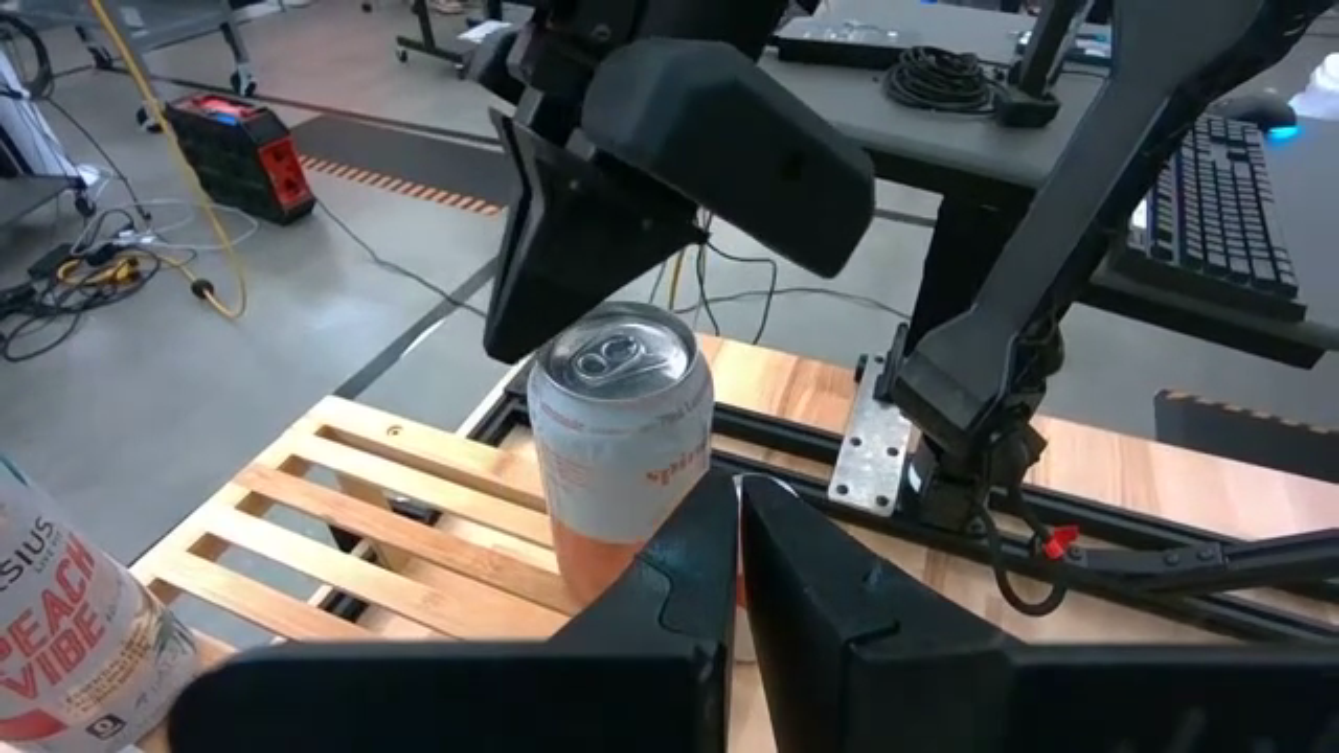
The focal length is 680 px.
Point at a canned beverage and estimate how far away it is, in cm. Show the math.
Position in the image: (620, 377)
Endpoints: (541, 463), (709, 430)
Span in pixels = √((709 − 541)² + (463 − 430)²) = 171 px
True span ≈ 5.8 cm
Depth = focal length × true span / span in pixels = 680 × 5.8 / 171 = 23.1 cm
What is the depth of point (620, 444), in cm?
21.5
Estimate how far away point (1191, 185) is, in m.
0.738
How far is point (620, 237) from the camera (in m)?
0.204
